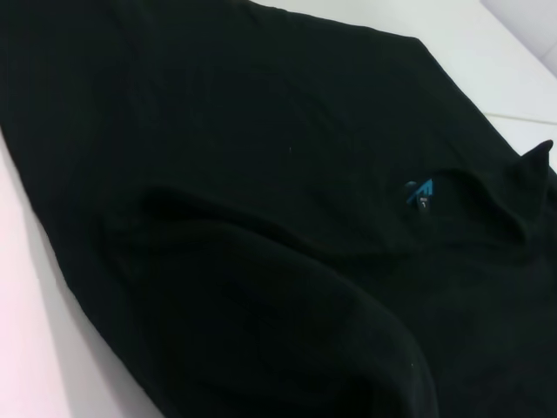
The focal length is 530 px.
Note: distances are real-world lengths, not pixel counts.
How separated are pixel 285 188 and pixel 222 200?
57mm

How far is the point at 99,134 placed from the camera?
11.35 inches

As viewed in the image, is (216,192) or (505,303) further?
(505,303)

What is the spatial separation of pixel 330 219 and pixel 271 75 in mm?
148

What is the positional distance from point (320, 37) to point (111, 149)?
0.964 ft

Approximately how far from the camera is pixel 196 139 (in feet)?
1.067

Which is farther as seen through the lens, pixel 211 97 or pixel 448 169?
pixel 448 169

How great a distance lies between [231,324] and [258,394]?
31 millimetres

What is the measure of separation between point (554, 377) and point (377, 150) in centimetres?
19.9

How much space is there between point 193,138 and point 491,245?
0.794 ft

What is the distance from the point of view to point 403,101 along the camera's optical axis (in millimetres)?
504

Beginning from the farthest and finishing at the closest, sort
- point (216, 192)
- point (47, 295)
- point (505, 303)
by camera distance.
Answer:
point (505, 303), point (216, 192), point (47, 295)

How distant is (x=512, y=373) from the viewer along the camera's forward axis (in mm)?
322

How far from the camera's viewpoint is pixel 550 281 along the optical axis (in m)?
0.415

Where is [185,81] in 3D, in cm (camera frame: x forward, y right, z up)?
(36.1, -5.9, 8.9)

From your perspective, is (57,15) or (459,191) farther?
(459,191)

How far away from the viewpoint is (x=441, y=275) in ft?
1.158

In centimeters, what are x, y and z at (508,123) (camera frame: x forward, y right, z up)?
(62.9, 27.8, 10.5)

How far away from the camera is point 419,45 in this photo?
621 mm

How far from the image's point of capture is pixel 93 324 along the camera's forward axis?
0.216 metres

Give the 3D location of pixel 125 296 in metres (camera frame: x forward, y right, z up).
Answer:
(0.229, -0.063, -0.036)

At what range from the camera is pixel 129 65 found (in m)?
0.342

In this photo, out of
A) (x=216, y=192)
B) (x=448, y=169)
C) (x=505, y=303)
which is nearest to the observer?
(x=216, y=192)
